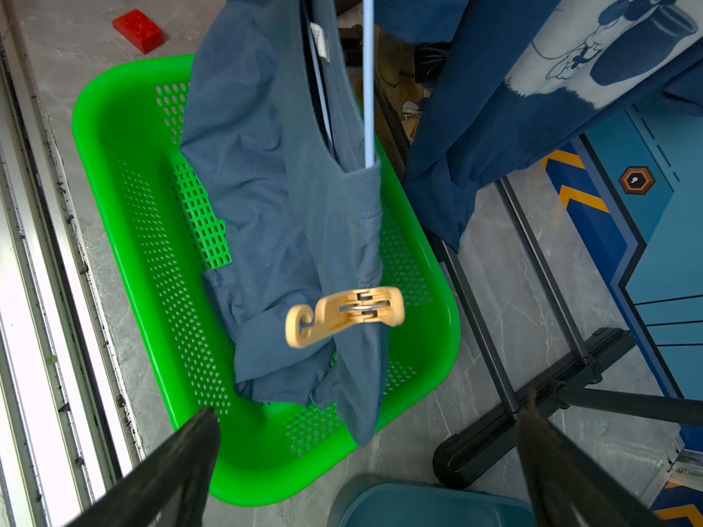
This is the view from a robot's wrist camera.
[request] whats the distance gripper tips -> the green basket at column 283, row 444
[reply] 9 inches
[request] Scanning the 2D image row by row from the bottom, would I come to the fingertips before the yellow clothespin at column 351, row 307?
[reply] yes
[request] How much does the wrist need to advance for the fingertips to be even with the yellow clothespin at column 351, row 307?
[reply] 2 inches
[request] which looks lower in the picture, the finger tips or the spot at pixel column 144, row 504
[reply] the spot at pixel column 144, row 504
